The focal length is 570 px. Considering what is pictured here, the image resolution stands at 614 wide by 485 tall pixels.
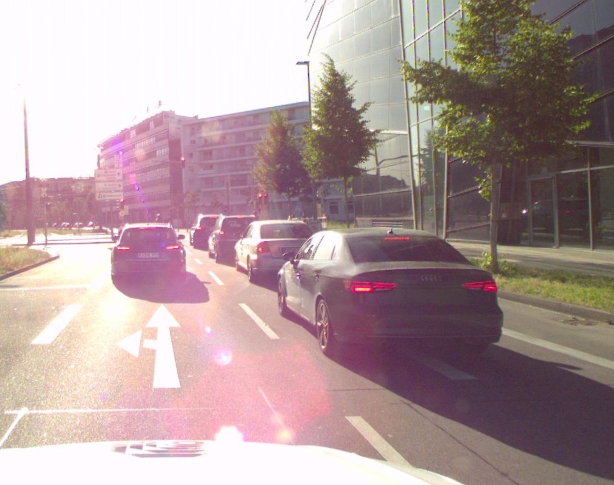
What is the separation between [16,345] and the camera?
6360 millimetres

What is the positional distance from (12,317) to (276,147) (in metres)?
24.6

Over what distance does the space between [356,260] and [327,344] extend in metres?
1.00

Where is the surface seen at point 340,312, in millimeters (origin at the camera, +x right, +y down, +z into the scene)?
(259, 713, 6242)

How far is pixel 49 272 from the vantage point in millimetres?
15890

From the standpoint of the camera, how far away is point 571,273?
13.4 meters

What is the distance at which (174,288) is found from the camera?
1188 cm

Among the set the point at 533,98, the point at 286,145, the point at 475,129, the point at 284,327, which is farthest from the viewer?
the point at 286,145

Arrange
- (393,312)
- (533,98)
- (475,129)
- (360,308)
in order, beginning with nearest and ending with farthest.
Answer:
(393,312) < (360,308) < (533,98) < (475,129)

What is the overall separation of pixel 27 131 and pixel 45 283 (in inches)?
1306

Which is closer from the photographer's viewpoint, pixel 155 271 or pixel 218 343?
pixel 218 343

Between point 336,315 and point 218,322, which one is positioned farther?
point 218,322

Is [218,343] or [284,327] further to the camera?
[284,327]

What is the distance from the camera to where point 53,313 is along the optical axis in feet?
27.9

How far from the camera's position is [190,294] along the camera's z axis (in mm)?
11056

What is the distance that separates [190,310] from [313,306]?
279cm

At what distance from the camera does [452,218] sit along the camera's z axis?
25407 mm

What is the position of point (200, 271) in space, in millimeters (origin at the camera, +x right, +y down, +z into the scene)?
(-3014, 815, 15501)

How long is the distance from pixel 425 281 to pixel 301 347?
162 cm

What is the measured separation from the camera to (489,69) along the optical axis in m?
12.8

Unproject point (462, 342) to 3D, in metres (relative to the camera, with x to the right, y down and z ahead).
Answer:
(1.57, 1.09, 7.07)

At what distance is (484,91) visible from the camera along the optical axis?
42.1ft

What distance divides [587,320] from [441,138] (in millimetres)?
5141
